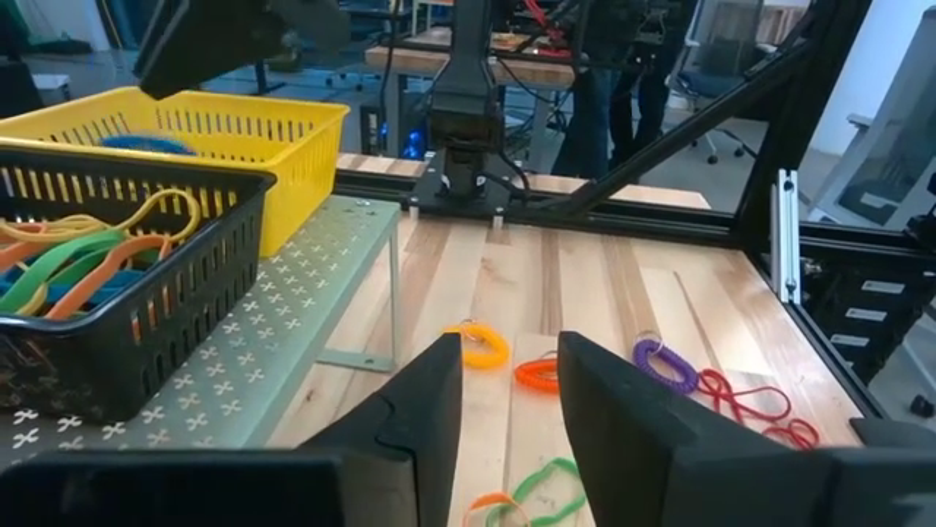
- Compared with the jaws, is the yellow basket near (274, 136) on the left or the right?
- Left, judging by the image.
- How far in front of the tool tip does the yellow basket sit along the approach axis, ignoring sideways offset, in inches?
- 9.0 in in the pointing direction.
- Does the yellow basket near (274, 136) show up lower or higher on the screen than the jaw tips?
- In the photo, the yellow basket near (274, 136) appears higher than the jaw tips.
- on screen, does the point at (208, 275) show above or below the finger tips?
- In the camera image, the point at (208, 275) is above the finger tips.
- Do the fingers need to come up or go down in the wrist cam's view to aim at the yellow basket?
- Shift up, then it points at the yellow basket.
